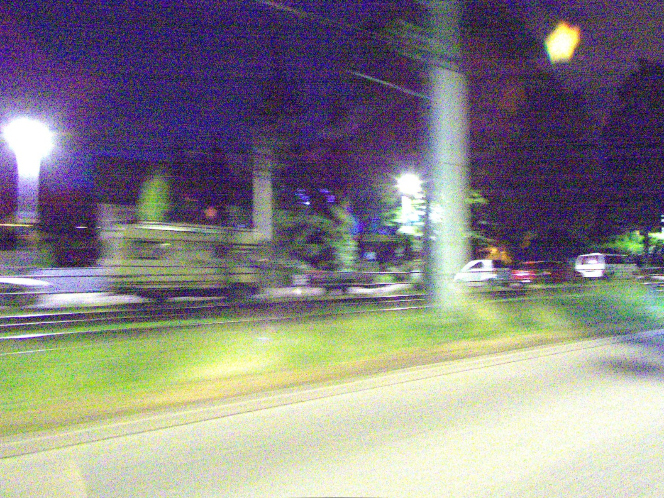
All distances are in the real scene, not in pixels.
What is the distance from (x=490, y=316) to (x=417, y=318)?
5.58 ft

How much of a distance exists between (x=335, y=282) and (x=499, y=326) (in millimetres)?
10243

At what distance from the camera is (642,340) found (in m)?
6.74

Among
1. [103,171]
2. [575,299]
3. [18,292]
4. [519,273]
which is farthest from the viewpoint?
[103,171]

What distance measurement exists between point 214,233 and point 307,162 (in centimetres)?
1640

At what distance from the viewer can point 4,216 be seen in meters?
55.9

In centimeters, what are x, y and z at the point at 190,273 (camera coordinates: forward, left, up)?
(1374, 473, -79)

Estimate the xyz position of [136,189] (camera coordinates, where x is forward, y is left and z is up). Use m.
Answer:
(29.20, 13.80, 4.03)

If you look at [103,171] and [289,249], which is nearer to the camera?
[289,249]

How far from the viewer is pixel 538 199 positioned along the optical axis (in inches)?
1442

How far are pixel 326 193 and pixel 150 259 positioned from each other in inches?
597

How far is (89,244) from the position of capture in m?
31.4

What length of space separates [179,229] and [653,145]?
93.8 feet

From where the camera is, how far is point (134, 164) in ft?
96.5

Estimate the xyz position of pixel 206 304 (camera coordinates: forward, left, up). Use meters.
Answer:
(11.81, 3.61, -1.54)

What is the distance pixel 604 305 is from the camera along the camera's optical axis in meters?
8.39

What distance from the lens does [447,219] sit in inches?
263

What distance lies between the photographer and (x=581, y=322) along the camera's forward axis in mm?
7604

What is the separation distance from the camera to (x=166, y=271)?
13.3 meters

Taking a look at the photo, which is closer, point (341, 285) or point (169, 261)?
point (169, 261)

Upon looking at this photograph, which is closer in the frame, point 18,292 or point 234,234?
point 18,292

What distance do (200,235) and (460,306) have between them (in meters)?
9.92

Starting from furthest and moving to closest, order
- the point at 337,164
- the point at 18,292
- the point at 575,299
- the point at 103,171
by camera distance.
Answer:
1. the point at 103,171
2. the point at 337,164
3. the point at 18,292
4. the point at 575,299
